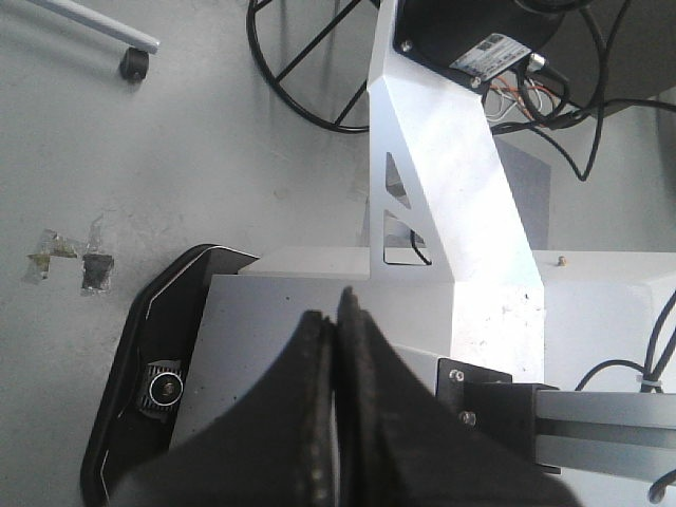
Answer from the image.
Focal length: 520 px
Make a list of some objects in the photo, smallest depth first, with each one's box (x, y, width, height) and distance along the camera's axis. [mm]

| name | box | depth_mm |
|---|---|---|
| silver metal rail | [536, 391, 140, 91] | 261 |
| white metal frame | [369, 0, 175, 381] | 461 |
| black metal ring | [246, 0, 123, 134] | 1305 |

